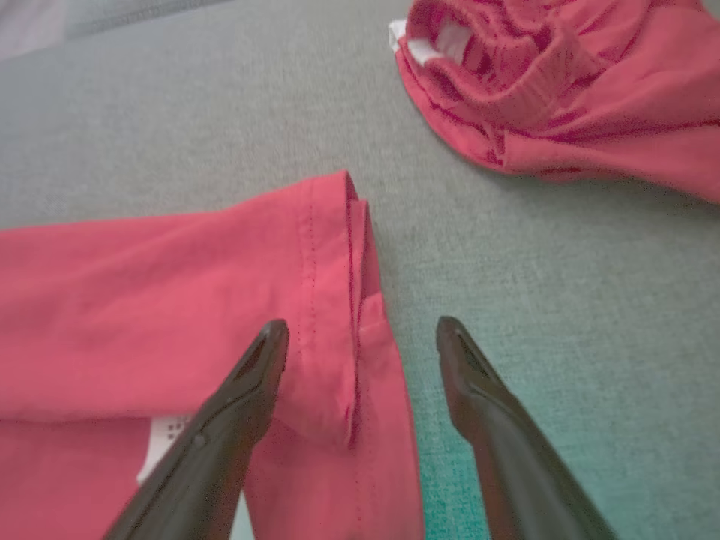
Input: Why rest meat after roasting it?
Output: Resting lets the meat hold on to more of its juices when it is cut.
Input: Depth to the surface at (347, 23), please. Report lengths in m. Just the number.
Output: 0.249
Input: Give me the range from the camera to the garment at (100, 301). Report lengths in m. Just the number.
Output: 0.131
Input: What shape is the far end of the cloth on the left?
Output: Roughly squared off
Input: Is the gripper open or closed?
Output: Open
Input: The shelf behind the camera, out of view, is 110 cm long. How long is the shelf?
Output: 110 cm
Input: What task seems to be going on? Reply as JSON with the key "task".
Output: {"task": "folding clothes"}
